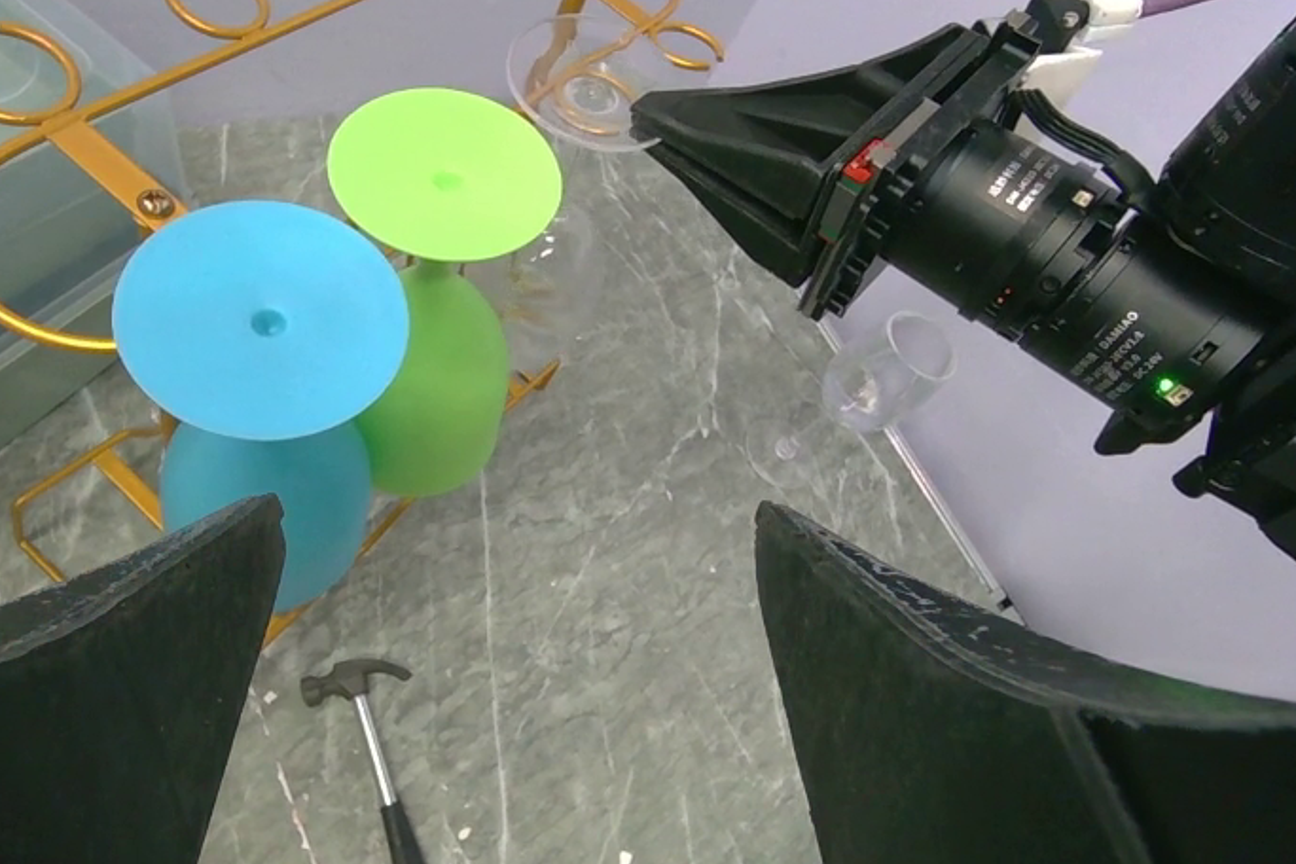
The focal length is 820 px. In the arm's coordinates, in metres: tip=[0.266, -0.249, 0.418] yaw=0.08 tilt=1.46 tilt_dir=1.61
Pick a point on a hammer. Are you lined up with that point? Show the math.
Hammer: pixel (342, 684)
Spot straight below the gripper: (279, 796)
Error right in the picture ≈ 0.024 m
Error up in the picture ≈ 0.062 m
Picture right, in the arm's axes = (cos(yaw), sin(yaw)) = (cos(0.08), sin(0.08)) = (0.997, 0.080)
Picture up, in the arm's axes = (-sin(yaw), cos(yaw)) = (-0.080, 0.997)
Move = error right × picture right + error up × picture up = 0.024 × (0.997, 0.080) + 0.062 × (-0.080, 0.997) = (0.019, 0.064) m
Goal = tip + move = (0.266, -0.249) + (0.019, 0.064) = (0.285, -0.185) m
Length of the move = √(0.019² + 0.064²) = 0.067 m
Lined up (within 0.02 m)? 0.067 ≥ 0.02, so no
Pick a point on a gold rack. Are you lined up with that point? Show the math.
Gold rack: pixel (57, 126)
Spot straight below the gripper: (279, 796)
Error right in the picture ≈ -0.122 m
Error up in the picture ≈ 0.132 m
Picture right, in the arm's axes = (cos(yaw), sin(yaw)) = (cos(0.08), sin(0.08)) = (0.997, 0.080)
Picture up, in the arm's axes = (-sin(yaw), cos(yaw)) = (-0.080, 0.997)
Move = error right × picture right + error up × picture up = -0.122 × (0.997, 0.080) + 0.132 × (-0.080, 0.997) = (-0.132, 0.122) m
Goal = tip + move = (0.266, -0.249) + (-0.132, 0.122) = (0.134, -0.127) m
Length of the move = √((-0.132)² + 0.122²) = 0.180 m
Lined up (within 0.02 m)? 0.180 ≥ 0.02, so no
